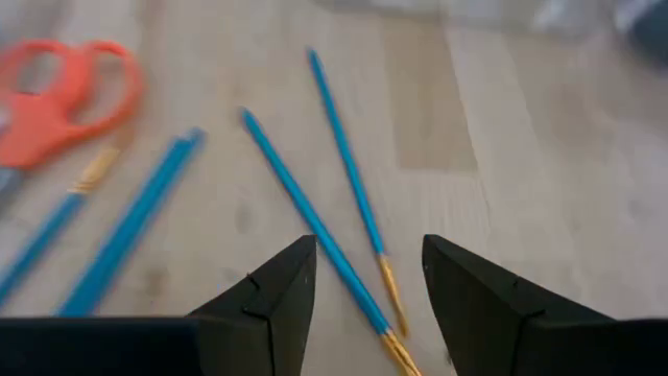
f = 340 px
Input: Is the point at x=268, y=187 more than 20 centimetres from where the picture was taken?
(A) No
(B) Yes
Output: A
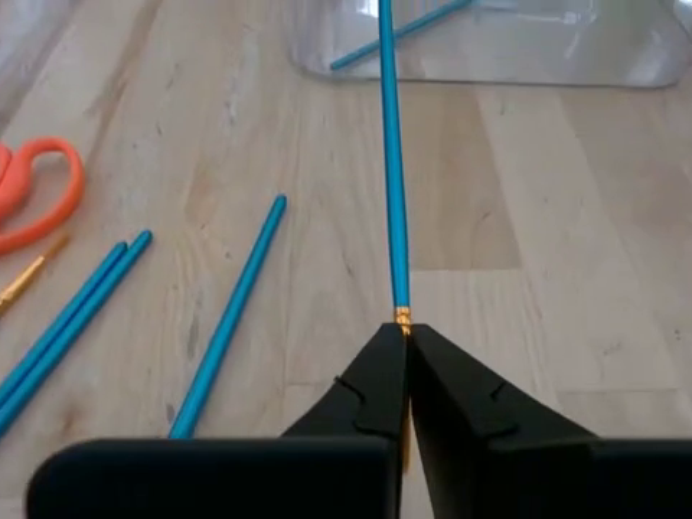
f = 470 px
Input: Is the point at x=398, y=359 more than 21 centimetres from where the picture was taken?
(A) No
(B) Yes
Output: A
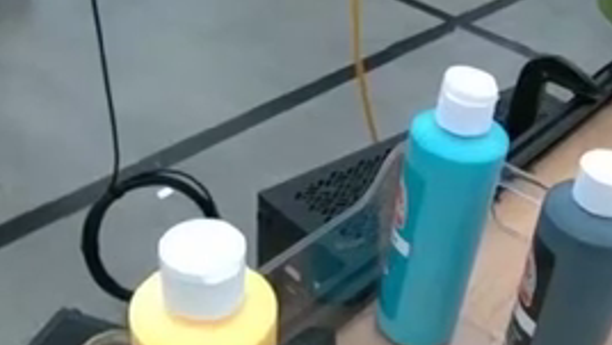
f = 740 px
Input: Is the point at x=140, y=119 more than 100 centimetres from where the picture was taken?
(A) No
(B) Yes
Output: B
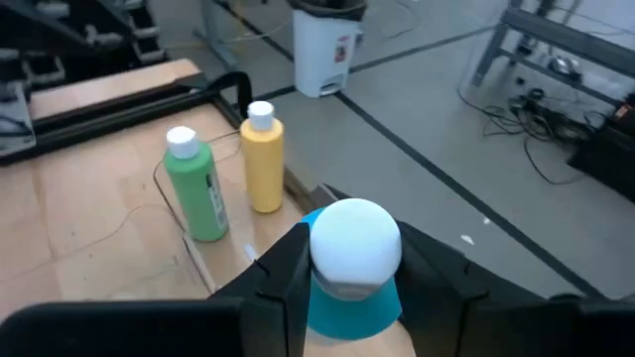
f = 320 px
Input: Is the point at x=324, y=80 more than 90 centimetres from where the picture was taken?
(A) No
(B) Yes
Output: B
